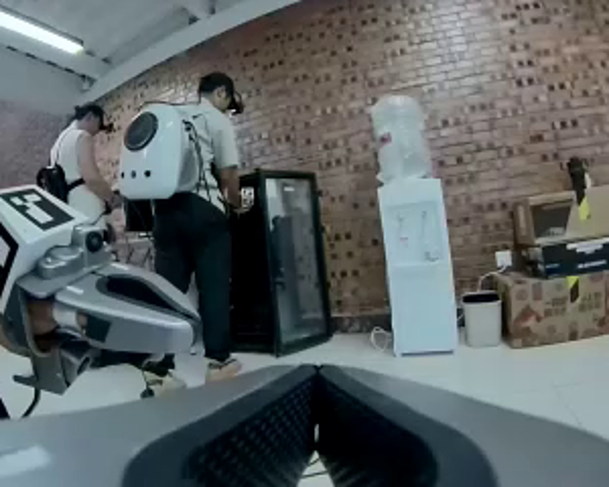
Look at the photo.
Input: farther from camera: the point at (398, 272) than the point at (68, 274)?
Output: yes
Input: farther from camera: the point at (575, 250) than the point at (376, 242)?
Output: no
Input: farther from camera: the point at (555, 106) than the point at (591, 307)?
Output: yes
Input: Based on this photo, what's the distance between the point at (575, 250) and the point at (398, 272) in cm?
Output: 86 centimetres
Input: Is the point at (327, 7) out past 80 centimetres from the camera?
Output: yes
